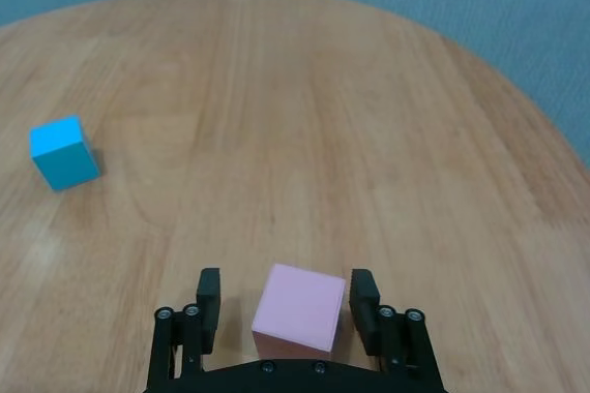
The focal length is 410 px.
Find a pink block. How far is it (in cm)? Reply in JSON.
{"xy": [299, 308], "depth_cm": 15.5}
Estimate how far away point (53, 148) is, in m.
0.239
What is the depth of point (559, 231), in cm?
20.2
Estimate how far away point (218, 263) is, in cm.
20.9
